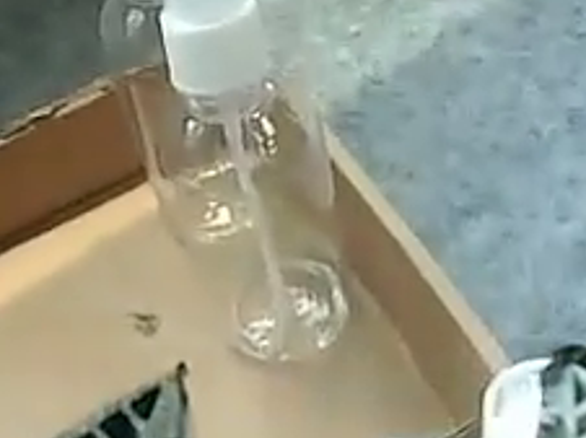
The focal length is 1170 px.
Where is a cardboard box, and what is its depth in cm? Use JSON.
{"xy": [1, 294], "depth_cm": 37.1}
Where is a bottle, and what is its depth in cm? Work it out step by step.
Location: (250, 167)
Edges: (176, 131), (318, 115)
Size in pixels = √((318 − 176)² + (131 − 115)²) = 143 px
True size ≈ 3.7 cm
Depth = focal length × true size ÷ size in pixels = 1170 × 3.7 ÷ 143 = 30.3 cm
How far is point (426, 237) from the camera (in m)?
0.358
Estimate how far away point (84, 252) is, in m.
0.376
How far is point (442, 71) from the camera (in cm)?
39.7
